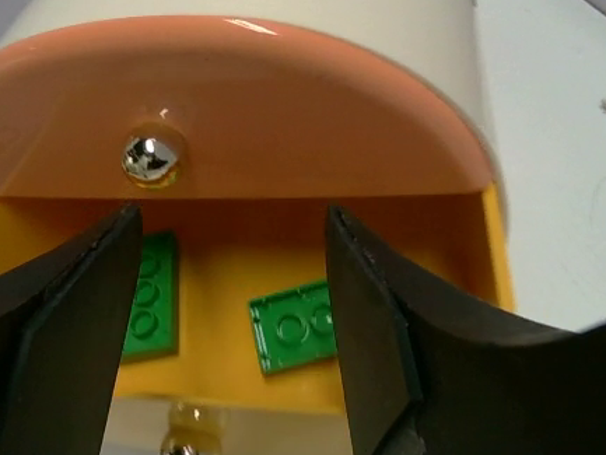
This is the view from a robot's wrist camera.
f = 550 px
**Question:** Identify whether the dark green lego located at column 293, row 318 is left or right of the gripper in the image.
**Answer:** Right.

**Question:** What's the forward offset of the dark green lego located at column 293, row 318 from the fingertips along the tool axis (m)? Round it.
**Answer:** 0.02 m.

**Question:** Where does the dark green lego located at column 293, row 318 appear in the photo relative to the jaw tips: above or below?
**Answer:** Below.

